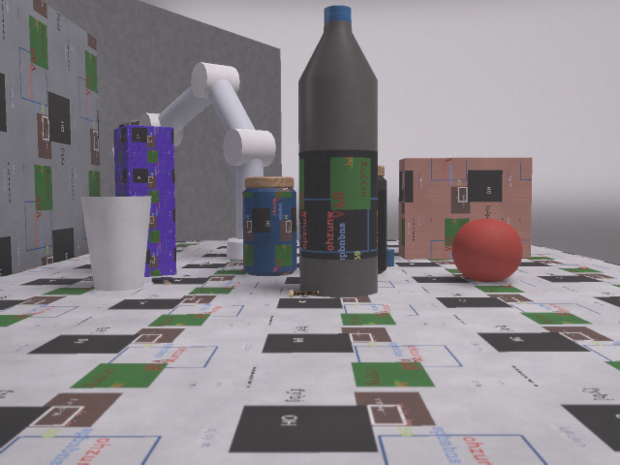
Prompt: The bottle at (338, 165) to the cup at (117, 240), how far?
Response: about 264 mm

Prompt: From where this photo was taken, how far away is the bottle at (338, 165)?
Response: about 637 mm

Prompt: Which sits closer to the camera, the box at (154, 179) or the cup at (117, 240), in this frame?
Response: the cup

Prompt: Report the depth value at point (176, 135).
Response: about 1180 mm

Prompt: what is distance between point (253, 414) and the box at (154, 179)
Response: about 564 mm

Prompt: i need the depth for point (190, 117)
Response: about 1141 mm

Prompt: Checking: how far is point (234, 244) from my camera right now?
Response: about 1001 mm

